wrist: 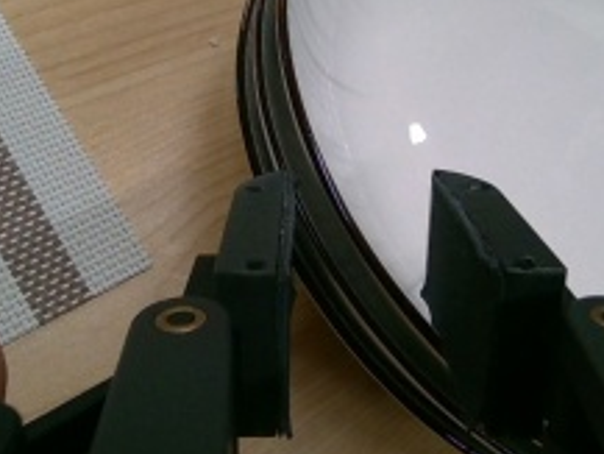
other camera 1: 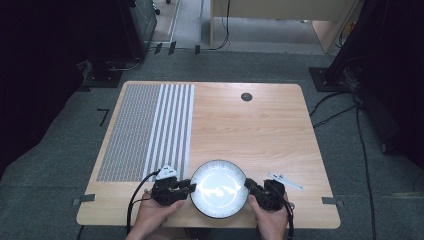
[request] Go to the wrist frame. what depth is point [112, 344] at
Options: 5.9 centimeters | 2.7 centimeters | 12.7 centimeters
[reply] 12.7 centimeters
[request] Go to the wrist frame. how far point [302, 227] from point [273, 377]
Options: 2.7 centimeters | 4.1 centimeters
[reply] 2.7 centimeters
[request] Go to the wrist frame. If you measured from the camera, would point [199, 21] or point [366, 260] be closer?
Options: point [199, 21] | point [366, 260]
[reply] point [366, 260]
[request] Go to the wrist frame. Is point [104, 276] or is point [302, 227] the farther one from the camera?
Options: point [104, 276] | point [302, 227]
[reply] point [104, 276]
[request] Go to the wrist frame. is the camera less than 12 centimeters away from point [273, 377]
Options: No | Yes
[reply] Yes
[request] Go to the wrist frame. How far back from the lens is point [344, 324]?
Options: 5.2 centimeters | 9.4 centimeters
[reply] 9.4 centimeters
